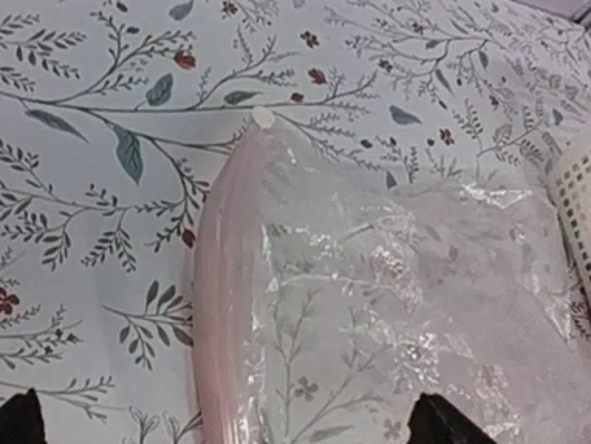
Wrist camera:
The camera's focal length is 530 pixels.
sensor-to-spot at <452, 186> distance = 41.1 cm
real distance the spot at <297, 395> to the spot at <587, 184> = 32.9 cm
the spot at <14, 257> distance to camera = 24.0 cm
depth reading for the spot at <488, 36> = 55.7 cm
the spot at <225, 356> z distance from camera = 27.2 cm
